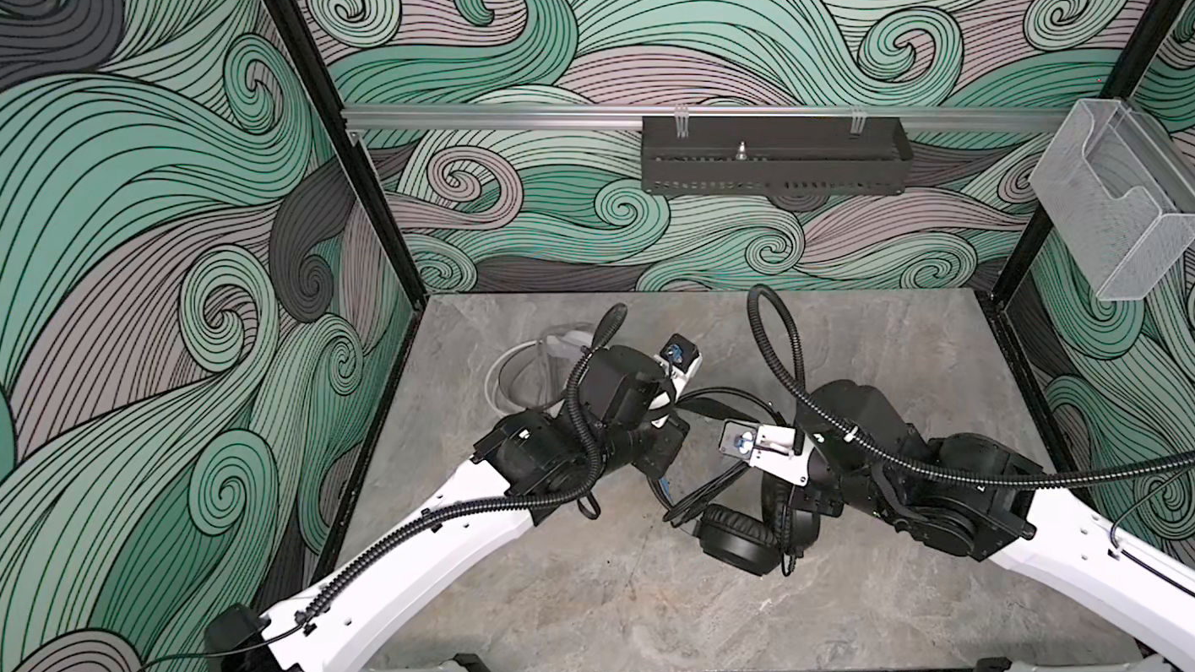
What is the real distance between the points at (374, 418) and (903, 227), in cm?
104.5
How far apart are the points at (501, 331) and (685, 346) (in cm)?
66.0
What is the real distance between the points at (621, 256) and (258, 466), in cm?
68.7
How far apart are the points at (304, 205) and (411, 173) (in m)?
0.204
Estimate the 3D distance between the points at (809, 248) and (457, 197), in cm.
67.5
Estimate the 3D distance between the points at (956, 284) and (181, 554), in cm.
133.9
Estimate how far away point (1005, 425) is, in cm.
105.0
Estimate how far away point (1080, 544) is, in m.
0.424
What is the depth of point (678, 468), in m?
0.990
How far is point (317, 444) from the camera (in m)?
0.950
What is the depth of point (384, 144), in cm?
103.6
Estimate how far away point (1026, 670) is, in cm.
63.2
